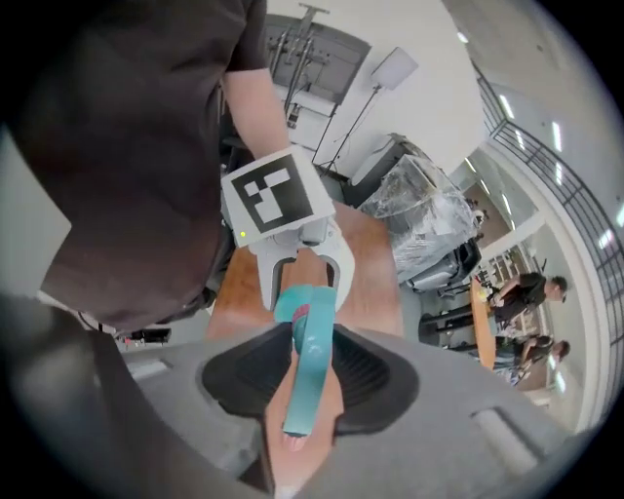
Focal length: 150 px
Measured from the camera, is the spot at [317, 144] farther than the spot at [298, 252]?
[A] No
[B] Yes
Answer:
[B]
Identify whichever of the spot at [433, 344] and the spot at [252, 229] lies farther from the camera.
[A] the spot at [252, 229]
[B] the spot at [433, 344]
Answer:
[B]
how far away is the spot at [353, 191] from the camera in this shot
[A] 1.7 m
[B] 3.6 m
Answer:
[A]
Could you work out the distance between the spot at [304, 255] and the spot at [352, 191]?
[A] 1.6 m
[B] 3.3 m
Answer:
[A]
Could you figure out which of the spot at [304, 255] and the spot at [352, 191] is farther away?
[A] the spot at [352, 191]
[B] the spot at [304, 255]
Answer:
[A]
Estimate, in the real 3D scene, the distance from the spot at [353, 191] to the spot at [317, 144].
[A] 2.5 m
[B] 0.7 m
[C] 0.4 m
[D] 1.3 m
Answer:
[B]
